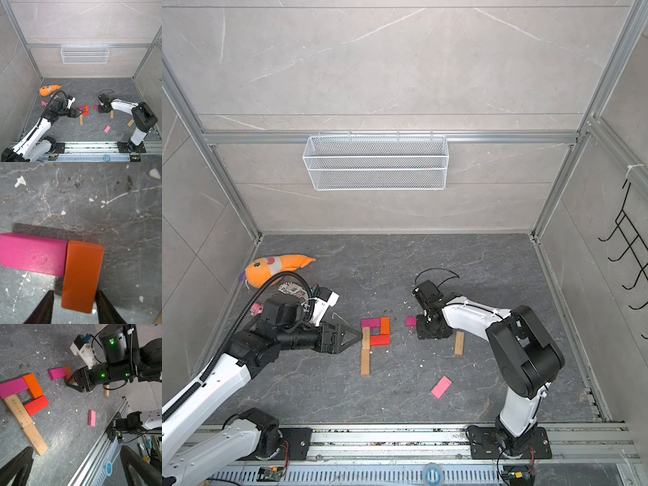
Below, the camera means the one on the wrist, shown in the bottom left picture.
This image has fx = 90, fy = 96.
<question>Say the move that gets the fingers lined up with the orange brick at x=33, y=386.
[A] right: 11.3cm, up: 1.4cm [B] left: 11.3cm, up: 1.4cm</question>
<answer>B</answer>
<question>Would lining up on the magenta brick at x=11, y=387 mean heading right?
[A] Yes [B] No</question>
<answer>B</answer>
<question>left or right of the gripper, the red brick at x=37, y=405?
[A] left [B] right</question>
<answer>A</answer>
